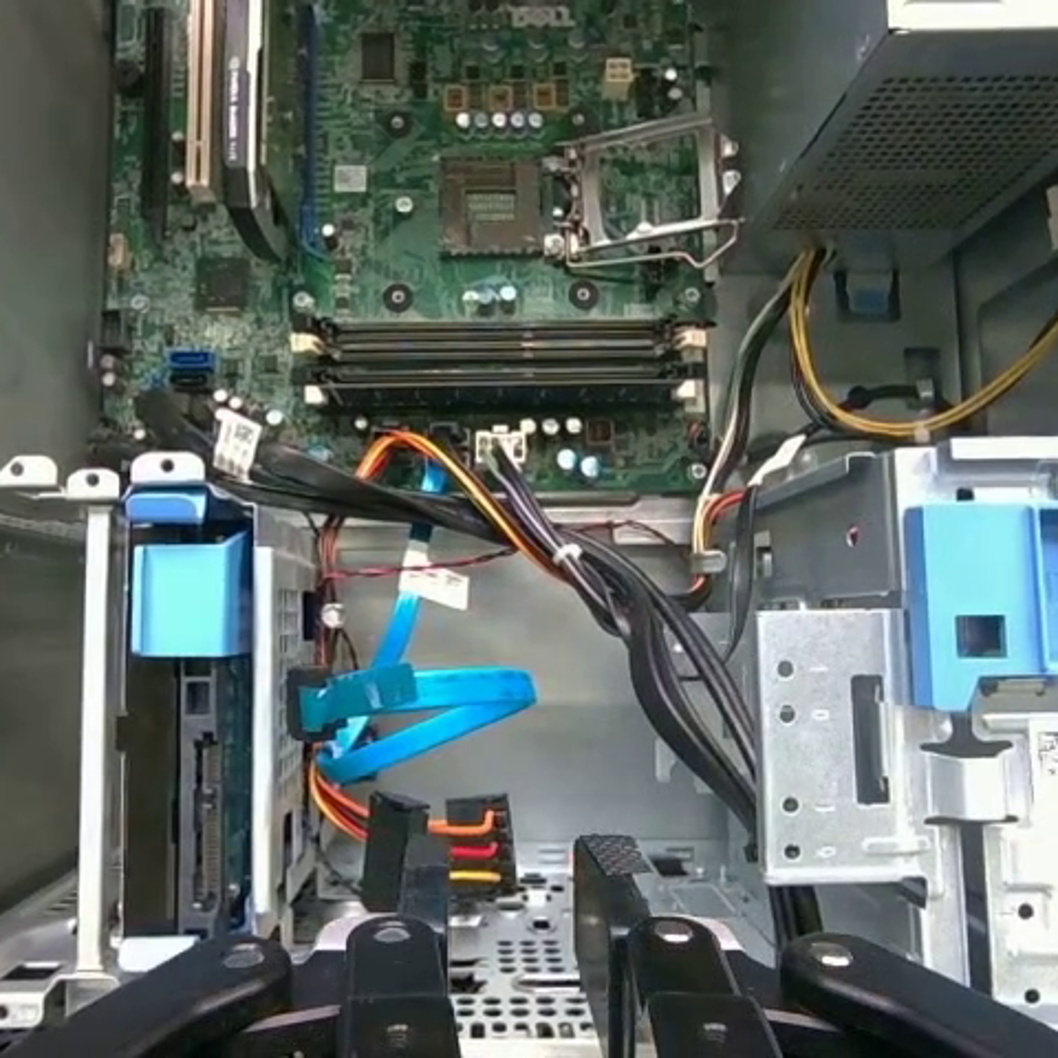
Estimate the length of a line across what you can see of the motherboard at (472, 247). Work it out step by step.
True span ≈ 23.7 cm
Edges: (109, 247), (702, 247)
Apparent span = 702 − 109 = 593 px
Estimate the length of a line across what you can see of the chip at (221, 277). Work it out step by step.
True span ≈ 2.3 cm
Edges: (221, 256), (221, 311)
Apparent span = 311 − 256 = 55 px
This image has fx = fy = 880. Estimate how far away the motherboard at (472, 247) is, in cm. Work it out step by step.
Depth = focal length × true span / apparent span = 880 × 23.7 / 593 = 35.2 cm
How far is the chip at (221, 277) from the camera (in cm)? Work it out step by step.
Depth = focal length × true span / apparent span = 880 × 2.3 / 55 = 36.8 cm
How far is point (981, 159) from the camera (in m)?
0.276
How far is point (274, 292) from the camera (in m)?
0.355
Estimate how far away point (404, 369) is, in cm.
34.7
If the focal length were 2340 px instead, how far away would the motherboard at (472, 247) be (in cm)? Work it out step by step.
Depth = focal length × true span / apparent span = 2340 × 23.7 / 593 = 93.5 cm
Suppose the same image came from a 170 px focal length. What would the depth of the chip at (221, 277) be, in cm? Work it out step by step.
Depth = focal length × true span / apparent span = 170 × 2.3 / 55 = 7.1 cm
